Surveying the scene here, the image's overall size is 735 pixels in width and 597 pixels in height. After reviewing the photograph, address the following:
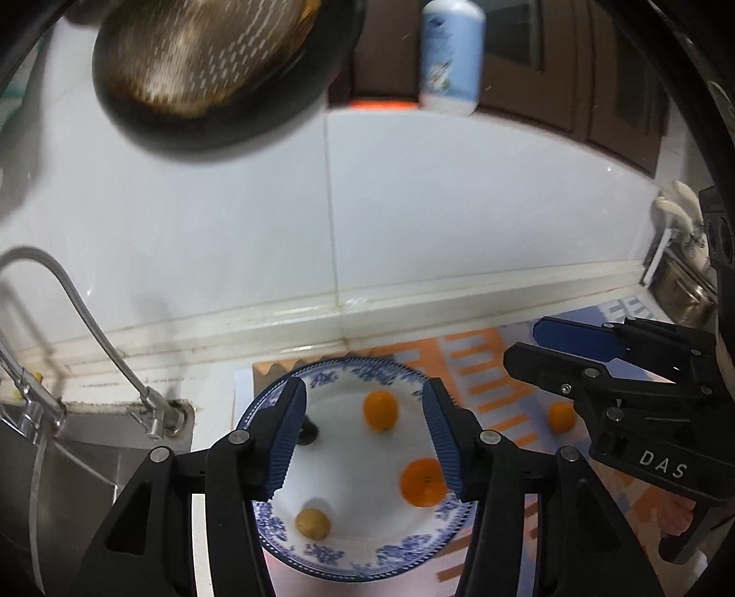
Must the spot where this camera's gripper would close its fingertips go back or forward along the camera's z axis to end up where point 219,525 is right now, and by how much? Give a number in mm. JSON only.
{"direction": "back", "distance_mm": 88}

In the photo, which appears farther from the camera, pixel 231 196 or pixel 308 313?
pixel 308 313

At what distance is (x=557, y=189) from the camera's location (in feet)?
0.87

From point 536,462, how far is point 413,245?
0.813 ft

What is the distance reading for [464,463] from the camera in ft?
0.23

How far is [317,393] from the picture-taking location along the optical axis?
0.881 feet

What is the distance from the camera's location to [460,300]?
1.082 feet

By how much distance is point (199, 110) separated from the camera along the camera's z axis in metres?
0.13

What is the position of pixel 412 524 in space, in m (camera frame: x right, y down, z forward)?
(0.037, 0.165, 0.172)

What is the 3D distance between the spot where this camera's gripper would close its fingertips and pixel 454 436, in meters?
0.06

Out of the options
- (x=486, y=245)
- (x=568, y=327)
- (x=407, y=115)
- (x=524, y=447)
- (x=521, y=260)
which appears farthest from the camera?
(x=521, y=260)

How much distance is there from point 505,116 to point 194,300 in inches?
16.81

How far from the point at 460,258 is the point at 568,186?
0.610 ft

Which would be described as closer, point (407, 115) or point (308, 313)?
point (407, 115)

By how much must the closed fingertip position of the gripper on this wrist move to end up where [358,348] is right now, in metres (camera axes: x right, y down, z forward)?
(-0.006, 0.008, 0.193)

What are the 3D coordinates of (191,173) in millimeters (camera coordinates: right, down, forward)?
(-146, -117, 185)

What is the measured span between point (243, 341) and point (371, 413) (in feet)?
0.55

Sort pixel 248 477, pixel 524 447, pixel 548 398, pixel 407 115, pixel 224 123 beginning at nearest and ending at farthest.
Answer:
1. pixel 248 477
2. pixel 224 123
3. pixel 407 115
4. pixel 524 447
5. pixel 548 398

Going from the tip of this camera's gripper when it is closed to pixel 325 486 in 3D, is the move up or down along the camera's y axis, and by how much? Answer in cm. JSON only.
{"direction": "down", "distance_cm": 11.0}

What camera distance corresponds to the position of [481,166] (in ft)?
0.78

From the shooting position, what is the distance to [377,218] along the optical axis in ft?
0.84

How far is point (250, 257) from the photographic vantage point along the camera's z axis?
25.4 cm

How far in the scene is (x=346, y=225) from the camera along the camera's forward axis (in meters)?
0.26

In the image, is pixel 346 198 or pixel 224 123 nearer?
pixel 224 123

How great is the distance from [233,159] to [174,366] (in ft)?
0.85

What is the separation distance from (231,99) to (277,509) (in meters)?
0.30

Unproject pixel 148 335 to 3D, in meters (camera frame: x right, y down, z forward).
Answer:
(-0.265, 0.028, 0.272)
